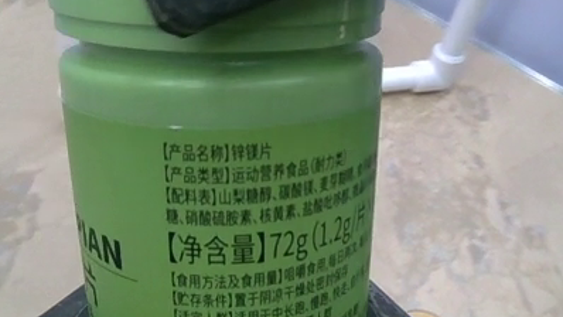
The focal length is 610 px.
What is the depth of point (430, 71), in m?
0.65
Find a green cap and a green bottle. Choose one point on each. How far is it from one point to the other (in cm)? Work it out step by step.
Green cap: at (328, 14), depth: about 7.5 cm
Green bottle: at (221, 119), depth: about 7.5 cm
Offset across the image: about 1.9 cm
Depth offset = 7.5 - 7.5 = 0.0 cm
Distance = sqrt(offset across the image^2 + depth offset^2) = sqrt(1.9^2 + 0.0^2) = 1.9 cm
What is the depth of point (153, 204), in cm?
8.0
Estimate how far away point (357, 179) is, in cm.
8.8
